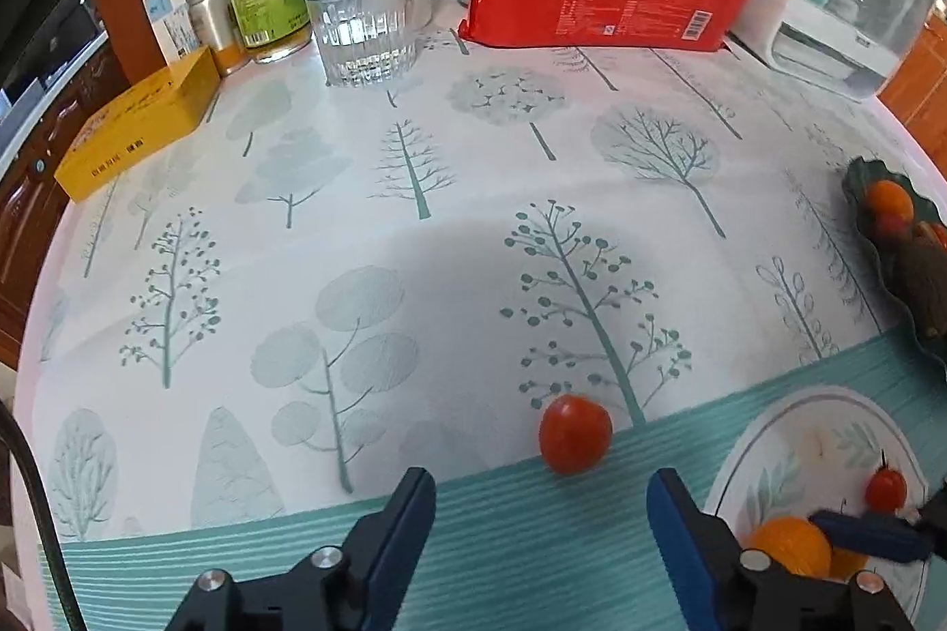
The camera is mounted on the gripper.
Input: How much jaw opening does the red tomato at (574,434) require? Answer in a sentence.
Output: The red tomato at (574,434) measures 2.9 cm across.
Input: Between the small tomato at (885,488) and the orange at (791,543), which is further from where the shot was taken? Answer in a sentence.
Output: Ranking the orange at (791,543) and the small tomato at (885,488) by depth, the farther comes out as the small tomato.
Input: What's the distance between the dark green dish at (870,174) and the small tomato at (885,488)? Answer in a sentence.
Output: In the real scene, the dark green dish at (870,174) and the small tomato at (885,488) are separated by 28.7 cm, point to point.
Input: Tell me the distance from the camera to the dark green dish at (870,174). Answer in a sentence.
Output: The dark green dish at (870,174) sits 26.0 cm from the camera.
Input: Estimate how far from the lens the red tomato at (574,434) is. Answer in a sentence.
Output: The distance from the camera to the red tomato at (574,434) is 15.2 cm.
